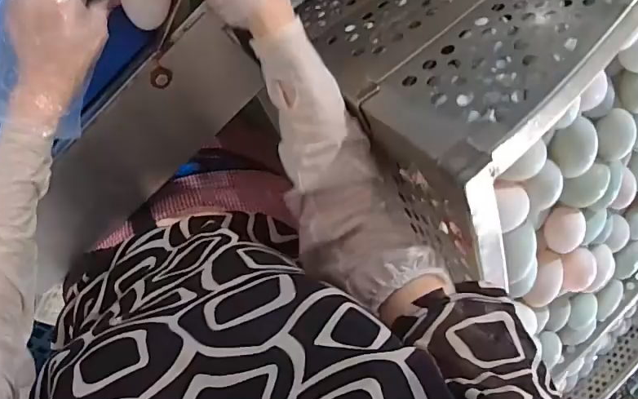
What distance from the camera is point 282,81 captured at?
373 millimetres

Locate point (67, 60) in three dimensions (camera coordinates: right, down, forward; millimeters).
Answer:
(-188, -104, 332)

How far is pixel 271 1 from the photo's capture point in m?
0.340

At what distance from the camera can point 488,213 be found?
0.327 m

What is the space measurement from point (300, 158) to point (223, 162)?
0.637 ft

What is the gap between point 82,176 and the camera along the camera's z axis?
17.65 inches

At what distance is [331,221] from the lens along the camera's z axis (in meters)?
0.396

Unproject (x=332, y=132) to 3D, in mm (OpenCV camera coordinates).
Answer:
(11, -51, 383)

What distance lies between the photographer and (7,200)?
13.00 inches

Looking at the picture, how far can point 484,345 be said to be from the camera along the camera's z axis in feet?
0.927

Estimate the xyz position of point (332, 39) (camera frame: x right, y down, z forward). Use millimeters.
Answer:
(18, -153, 472)

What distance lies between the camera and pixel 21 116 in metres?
0.327

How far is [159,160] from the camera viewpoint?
48.7 cm
